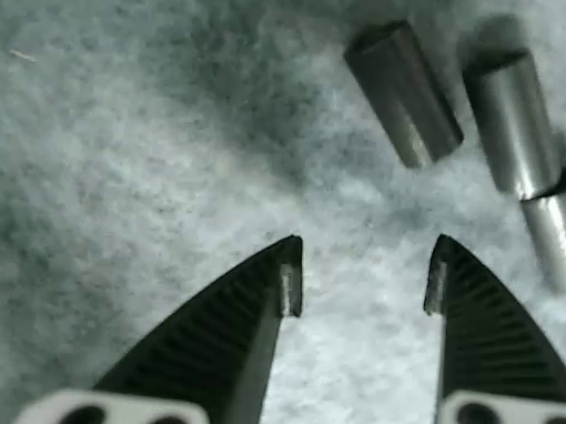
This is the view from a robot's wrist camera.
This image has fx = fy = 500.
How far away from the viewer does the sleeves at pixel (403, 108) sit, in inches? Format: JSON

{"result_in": 4.9}

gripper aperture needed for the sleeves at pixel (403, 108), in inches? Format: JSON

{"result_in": 0.7}

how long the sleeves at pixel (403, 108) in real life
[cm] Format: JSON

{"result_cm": 3.8}

